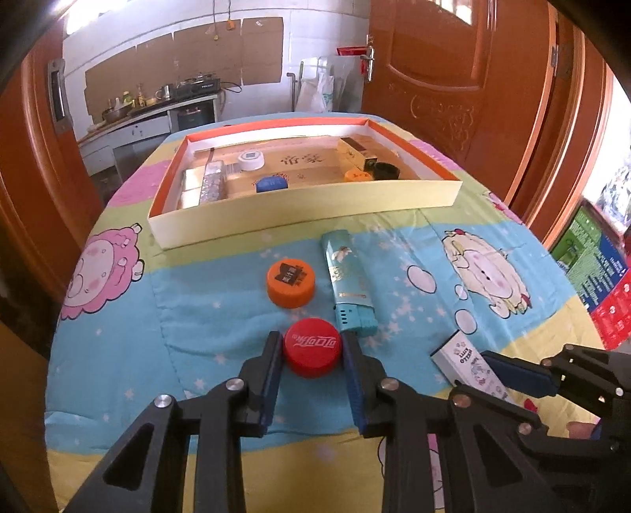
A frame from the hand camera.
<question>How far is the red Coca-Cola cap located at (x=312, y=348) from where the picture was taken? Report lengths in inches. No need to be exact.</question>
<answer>About 4in</answer>
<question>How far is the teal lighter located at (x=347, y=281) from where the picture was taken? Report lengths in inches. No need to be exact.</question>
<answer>About 6in</answer>
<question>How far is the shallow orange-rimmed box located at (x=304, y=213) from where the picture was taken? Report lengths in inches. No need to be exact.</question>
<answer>About 7in</answer>
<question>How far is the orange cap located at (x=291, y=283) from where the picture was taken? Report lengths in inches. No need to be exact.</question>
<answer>About 6in</answer>
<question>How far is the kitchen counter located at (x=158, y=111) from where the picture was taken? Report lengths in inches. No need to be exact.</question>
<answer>About 41in</answer>
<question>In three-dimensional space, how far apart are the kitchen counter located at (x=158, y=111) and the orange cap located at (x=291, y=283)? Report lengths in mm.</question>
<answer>About 1697mm</answer>
